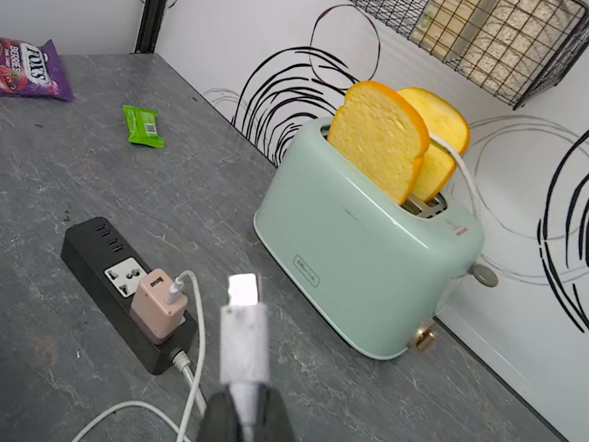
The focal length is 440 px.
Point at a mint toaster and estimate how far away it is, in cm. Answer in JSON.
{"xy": [373, 256], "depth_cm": 44.3}
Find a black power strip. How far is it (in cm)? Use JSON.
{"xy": [108, 267], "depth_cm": 42.9}
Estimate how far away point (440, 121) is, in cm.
46.8
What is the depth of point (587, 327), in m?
0.512
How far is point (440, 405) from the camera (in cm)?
48.4
